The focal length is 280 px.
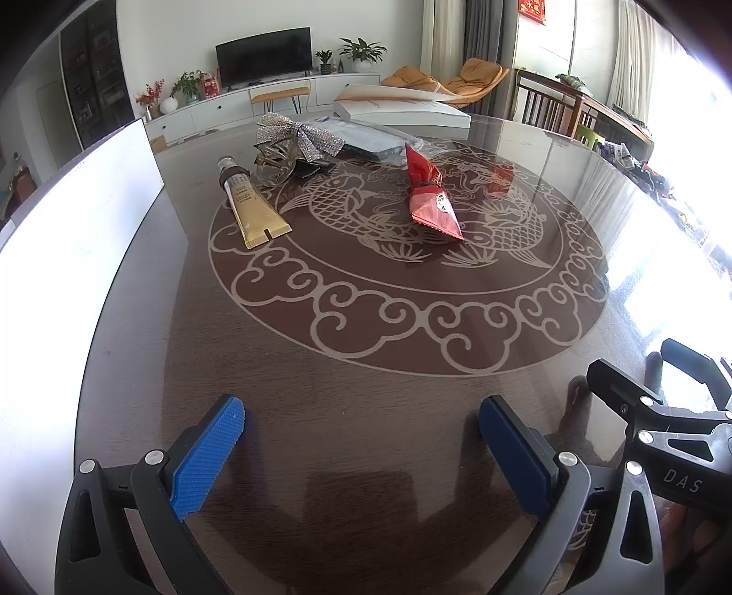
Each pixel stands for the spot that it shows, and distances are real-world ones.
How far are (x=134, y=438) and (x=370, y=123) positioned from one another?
40.0 centimetres

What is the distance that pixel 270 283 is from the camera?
15.8 cm

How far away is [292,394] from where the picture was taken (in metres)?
0.119

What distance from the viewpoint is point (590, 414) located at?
0.106 metres

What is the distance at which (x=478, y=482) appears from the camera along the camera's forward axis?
9.4 centimetres

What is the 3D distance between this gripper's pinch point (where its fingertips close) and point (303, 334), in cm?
3.8

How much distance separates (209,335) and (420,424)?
11.5 cm

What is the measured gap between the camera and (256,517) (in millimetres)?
86

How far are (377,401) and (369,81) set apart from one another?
2912 millimetres

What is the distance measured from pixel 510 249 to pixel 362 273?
0.111m

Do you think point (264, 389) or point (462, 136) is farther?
point (462, 136)

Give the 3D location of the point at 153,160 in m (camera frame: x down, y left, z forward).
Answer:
(-0.187, 0.245, 0.229)

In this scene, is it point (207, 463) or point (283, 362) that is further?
point (283, 362)

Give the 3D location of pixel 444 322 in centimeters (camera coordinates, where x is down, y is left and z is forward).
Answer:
(0.3, -4.5, 14.1)

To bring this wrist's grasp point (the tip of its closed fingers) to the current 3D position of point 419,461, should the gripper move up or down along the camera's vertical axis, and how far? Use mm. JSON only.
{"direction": "down", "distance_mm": 23}

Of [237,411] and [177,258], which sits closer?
[237,411]

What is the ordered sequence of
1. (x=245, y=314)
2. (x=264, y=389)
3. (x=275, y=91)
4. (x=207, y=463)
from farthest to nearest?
(x=275, y=91) > (x=245, y=314) > (x=264, y=389) > (x=207, y=463)

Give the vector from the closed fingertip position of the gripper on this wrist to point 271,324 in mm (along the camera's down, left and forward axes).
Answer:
(-31, 45, 11)

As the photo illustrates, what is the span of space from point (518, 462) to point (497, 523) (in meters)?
0.039

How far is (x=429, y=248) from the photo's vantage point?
0.175m

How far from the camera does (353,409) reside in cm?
11.5

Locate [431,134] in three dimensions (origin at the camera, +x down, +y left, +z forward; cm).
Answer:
(-25.7, -10.3, 32.8)

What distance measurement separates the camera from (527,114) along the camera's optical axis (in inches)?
60.42

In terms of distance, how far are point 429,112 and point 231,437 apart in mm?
468

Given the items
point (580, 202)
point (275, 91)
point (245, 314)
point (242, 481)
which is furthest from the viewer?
point (275, 91)

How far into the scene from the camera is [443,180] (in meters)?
0.237

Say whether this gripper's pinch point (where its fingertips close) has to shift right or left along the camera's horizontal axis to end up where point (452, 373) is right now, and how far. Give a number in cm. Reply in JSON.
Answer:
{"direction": "right", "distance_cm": 4.4}
